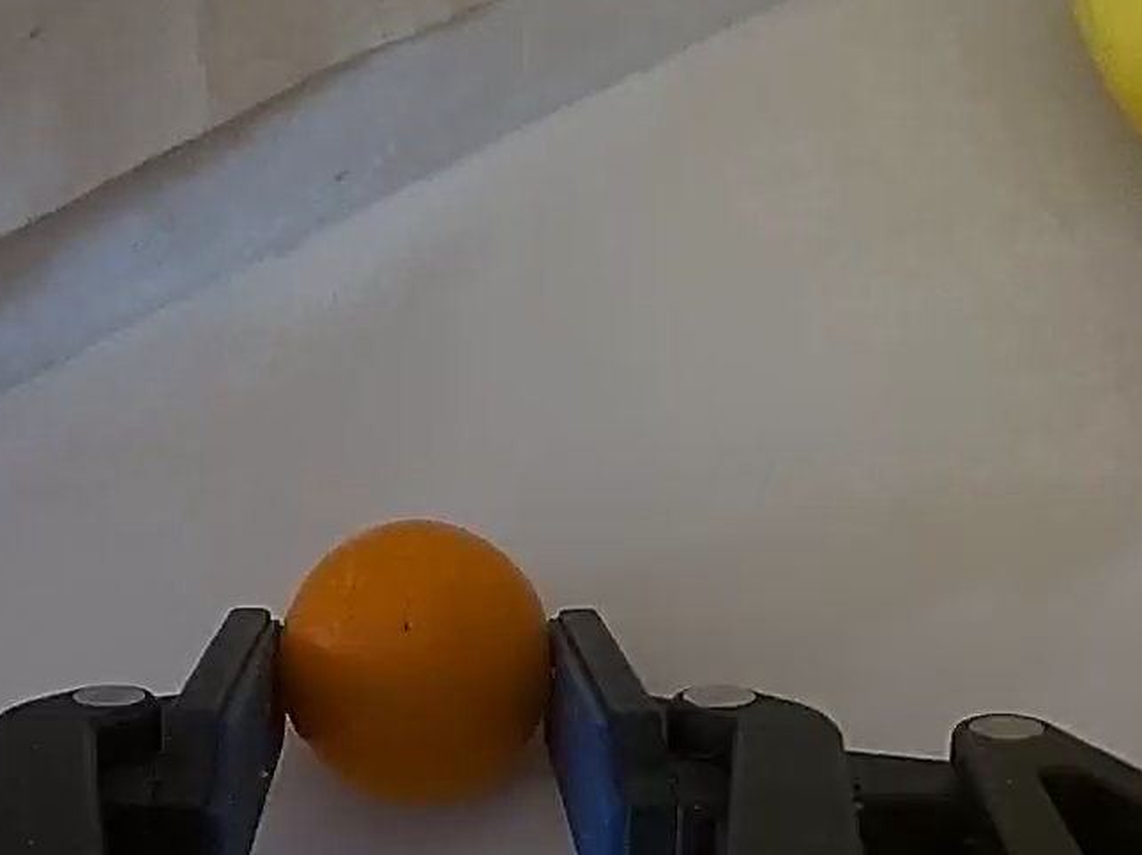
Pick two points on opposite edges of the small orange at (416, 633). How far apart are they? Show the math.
Physical span ≈ 3.0 cm
Edge pixels: (416, 520), (416, 804)
Span in the image = 804 − 520 = 284 px
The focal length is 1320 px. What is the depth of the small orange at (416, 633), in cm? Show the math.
Depth = focal length × physical span / span in the image = 1320 × 3.0 / 284 = 13.9 cm
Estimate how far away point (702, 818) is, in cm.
9.6
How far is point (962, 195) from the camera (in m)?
0.212
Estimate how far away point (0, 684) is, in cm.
18.4
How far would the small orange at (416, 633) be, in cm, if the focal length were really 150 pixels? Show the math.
Depth = focal length × physical span / span in the image = 150 × 3.0 / 284 = 1.6 cm
